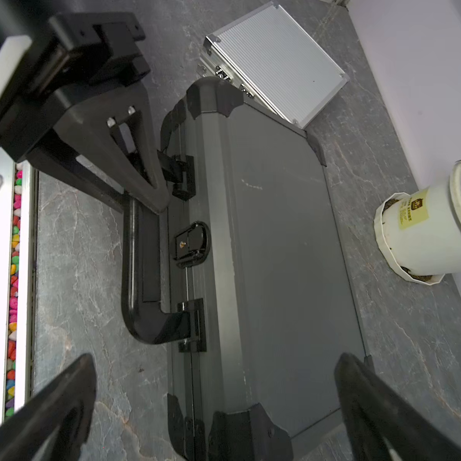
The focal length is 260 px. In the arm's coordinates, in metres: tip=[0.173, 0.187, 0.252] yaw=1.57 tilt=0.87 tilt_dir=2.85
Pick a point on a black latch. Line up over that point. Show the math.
Black latch: pixel (193, 245)
Going straight down, the gripper lands at: (150, 340)
Gap right in the picture ≈ 0.012 m
Gap up in the picture ≈ 0.072 m
Picture right, in the arm's axes = (cos(yaw), sin(yaw)) = (cos(1.57), sin(1.57)) = (0.001, 1.000)
Picture up, in the arm's axes = (-sin(yaw), cos(yaw)) = (-1.000, 0.001)
Move = gap right × picture right + gap up × picture up = 0.012 × (0.001, 1.000) + 0.072 × (-1.000, 0.001) = (-0.072, 0.012) m
New position = tip + move = (0.173, 0.187) + (-0.072, 0.012) = (0.101, 0.199) m
Length of the move = √((-0.072)² + 0.012²) = 0.073 m
Lined up already (within 0.02 m)? 0.073 ≥ 0.02, so no
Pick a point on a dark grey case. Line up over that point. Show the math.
Dark grey case: pixel (264, 293)
Going straight down, the gripper lands at: (150, 340)
Gap right in the picture ≈ 0.074 m
Gap up in the picture ≈ 0.039 m
Picture right, in the arm's axes = (cos(yaw), sin(yaw)) = (cos(1.57), sin(1.57)) = (0.001, 1.000)
Picture up, in the arm's axes = (-sin(yaw), cos(yaw)) = (-1.000, 0.001)
Move = gap right × picture right + gap up × picture up = 0.074 × (0.001, 1.000) + 0.039 × (-1.000, 0.001) = (-0.039, 0.074) m
New position = tip + move = (0.173, 0.187) + (-0.039, 0.074) = (0.134, 0.261) m
Length of the move = √((-0.039)² + 0.074²) = 0.084 m
Lined up already (within 0.02 m)? 0.084 ≥ 0.02, so no
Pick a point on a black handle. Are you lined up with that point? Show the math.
Black handle: pixel (156, 327)
Going straight down, the gripper lands at: (150, 340)
Gap right in the picture ≈ -0.012 m (as if seen from straight overhead; perspective puts the point's pixel right of the landing spot)
Gap up in the picture ≈ 0.014 m
Picture right, in the arm's axes = (cos(yaw), sin(yaw)) = (cos(1.57), sin(1.57)) = (0.001, 1.000)
Picture up, in the arm's axes = (-sin(yaw), cos(yaw)) = (-1.000, 0.001)
Move = gap right × picture right + gap up × picture up = -0.012 × (0.001, 1.000) + 0.014 × (-1.000, 0.001) = (-0.014, -0.012) m
New position = tip + move = (0.173, 0.187) + (-0.014, -0.012) = (0.159, 0.175) m
Length of the move = √((-0.014)² + (-0.012)²) = 0.018 m
Lined up (within 0.02 m)? 0.018 < 0.02, so yes
